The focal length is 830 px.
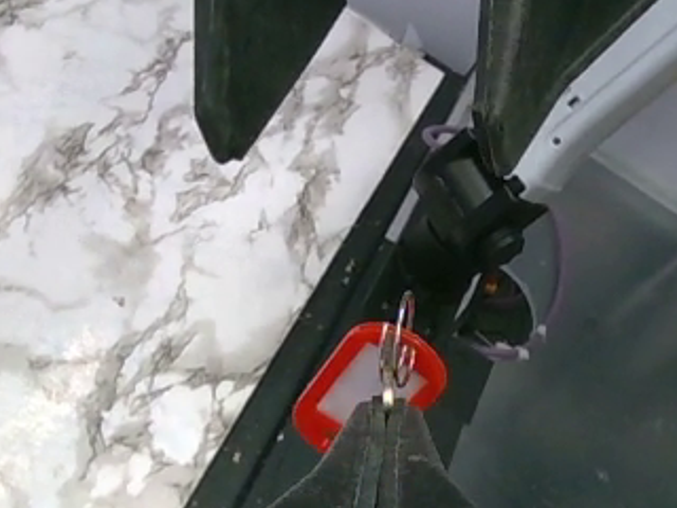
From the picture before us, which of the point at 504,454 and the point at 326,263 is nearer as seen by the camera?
the point at 504,454

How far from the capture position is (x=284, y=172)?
0.698 m

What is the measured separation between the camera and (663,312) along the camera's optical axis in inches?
30.38

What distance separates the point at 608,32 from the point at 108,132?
1.776ft

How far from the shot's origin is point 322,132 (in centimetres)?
73.8

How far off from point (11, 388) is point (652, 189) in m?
0.656

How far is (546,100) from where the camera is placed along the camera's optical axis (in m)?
0.149

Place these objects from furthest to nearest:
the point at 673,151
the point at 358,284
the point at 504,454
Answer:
the point at 673,151
the point at 358,284
the point at 504,454

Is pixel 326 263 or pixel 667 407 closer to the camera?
pixel 326 263

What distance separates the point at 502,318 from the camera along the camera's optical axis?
0.692 metres

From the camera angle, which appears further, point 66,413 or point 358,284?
point 358,284

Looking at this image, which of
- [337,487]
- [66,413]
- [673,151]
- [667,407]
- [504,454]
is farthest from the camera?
[673,151]

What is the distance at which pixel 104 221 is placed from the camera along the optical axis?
609 millimetres

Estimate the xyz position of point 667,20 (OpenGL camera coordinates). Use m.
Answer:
(0.201, 0.143, -0.498)

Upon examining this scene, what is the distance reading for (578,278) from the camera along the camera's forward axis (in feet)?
2.480

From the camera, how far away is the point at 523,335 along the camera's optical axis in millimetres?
690

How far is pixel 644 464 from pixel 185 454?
37.8 centimetres

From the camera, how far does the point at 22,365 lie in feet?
1.742

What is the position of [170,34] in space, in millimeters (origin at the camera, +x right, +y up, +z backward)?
(-140, 184, -735)

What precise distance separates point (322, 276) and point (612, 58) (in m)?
0.269

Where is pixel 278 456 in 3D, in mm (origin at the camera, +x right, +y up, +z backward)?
(-40, -137, -558)

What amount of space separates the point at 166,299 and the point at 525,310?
30.4cm

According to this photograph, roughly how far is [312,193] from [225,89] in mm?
535
